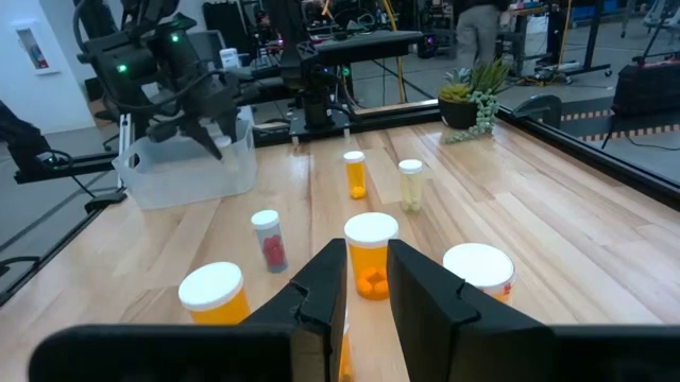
Query: How far is point column 99, row 204 from where the picture was taken?
1) 12 cm
2) 56 cm
3) 26 cm
4) 5 cm
Result: 2)
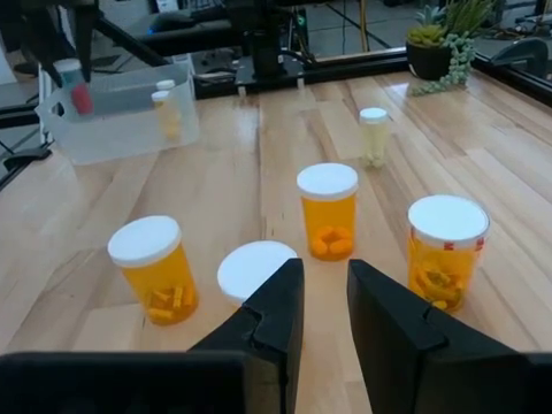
Query: How far is point column 262, row 184 from where the picture was taken?
1) 80 cm
2) 42 cm
3) 155 cm
4) 21 cm
Result: 2)
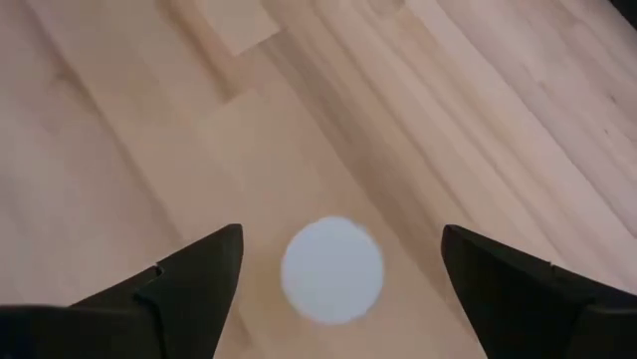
Query: How far is point column 431, row 247 from where the picture was taken?
1) 16 cm
2) 11 cm
3) 22 cm
Result: 3)
